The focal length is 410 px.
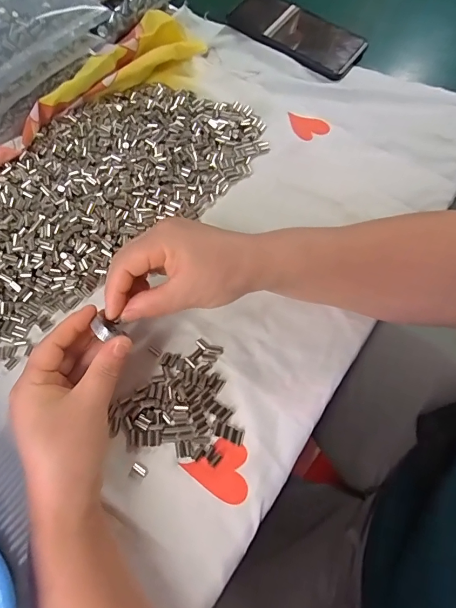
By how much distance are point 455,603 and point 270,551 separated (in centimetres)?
20.5

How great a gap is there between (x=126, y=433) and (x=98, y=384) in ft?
0.221

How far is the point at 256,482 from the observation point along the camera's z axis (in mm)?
307

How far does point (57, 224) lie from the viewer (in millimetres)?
339

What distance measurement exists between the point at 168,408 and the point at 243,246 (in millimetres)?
135

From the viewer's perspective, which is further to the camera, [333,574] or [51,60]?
[333,574]

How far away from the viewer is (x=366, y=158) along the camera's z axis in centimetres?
45.5

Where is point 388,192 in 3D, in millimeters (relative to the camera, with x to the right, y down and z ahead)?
(149, -111, 439)

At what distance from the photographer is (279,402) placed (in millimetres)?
331

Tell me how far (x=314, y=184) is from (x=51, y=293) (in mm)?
280

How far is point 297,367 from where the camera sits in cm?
34.8

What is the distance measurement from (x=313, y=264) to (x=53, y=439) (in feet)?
0.676

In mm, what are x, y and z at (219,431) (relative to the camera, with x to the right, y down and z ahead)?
(-11, 94, 314)

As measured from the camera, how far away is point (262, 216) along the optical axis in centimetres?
40.9

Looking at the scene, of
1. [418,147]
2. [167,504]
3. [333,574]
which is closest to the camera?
[167,504]

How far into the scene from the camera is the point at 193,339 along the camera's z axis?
340 millimetres

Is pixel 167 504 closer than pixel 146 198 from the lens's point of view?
Yes

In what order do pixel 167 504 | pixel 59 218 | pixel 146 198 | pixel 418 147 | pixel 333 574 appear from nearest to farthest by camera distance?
pixel 167 504, pixel 59 218, pixel 146 198, pixel 333 574, pixel 418 147

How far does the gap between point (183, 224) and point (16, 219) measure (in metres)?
0.170

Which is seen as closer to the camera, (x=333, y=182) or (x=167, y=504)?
(x=167, y=504)

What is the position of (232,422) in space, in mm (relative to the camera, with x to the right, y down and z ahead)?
(-2, 89, 319)

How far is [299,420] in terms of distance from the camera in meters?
0.330

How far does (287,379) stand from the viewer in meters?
0.342
